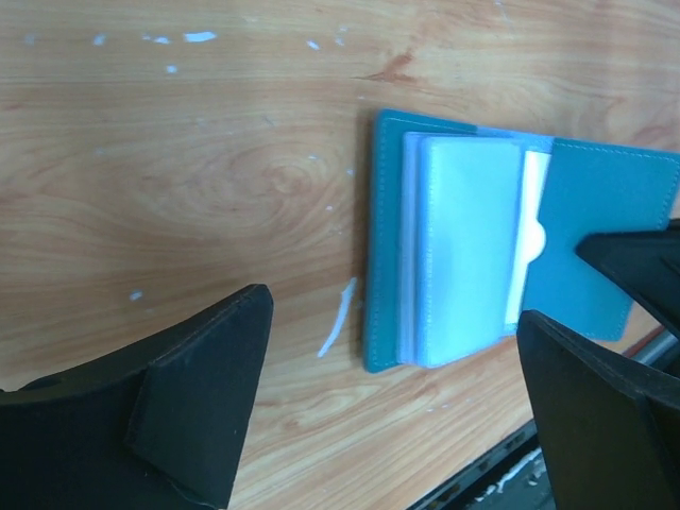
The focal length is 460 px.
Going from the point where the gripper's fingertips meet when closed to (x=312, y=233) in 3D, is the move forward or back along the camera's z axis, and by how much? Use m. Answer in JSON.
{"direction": "forward", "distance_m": 0.023}

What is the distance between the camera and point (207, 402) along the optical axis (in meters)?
0.123

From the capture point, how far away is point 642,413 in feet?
0.242

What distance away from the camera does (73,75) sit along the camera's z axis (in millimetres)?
127

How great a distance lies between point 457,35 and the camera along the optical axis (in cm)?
19.4

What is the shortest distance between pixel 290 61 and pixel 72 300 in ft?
0.324

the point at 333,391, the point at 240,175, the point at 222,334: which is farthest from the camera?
the point at 333,391

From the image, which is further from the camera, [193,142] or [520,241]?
[520,241]

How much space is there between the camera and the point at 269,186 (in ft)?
0.523

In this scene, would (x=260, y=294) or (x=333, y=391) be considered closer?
(x=260, y=294)

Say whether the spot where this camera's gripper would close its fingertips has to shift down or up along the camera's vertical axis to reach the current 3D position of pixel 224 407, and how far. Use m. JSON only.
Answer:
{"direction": "down", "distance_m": 0.025}

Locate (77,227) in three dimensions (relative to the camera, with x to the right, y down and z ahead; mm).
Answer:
(-71, -7, 132)

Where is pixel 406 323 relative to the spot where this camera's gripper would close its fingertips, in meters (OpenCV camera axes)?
(0.012, 0.008, 0.040)

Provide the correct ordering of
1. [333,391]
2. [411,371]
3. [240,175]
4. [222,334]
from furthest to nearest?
1. [411,371]
2. [333,391]
3. [240,175]
4. [222,334]

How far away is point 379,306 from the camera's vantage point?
18.5 centimetres

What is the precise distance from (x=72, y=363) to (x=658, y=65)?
1.237 feet

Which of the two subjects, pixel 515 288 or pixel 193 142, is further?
pixel 515 288

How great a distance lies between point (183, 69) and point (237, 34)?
0.021 meters

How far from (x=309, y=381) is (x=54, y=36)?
0.133 metres

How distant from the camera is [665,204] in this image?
0.201m

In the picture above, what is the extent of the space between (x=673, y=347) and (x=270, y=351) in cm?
39.3

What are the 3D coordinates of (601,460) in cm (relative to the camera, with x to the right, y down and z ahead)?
(5.4, 4.2, 8.8)

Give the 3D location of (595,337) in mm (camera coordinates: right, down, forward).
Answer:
(139, 45, 234)

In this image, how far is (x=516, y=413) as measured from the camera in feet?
0.861

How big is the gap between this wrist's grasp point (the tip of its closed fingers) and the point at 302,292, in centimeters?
3.9

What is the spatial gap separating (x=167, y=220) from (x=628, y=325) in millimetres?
338

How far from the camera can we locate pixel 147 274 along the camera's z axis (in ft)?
0.470
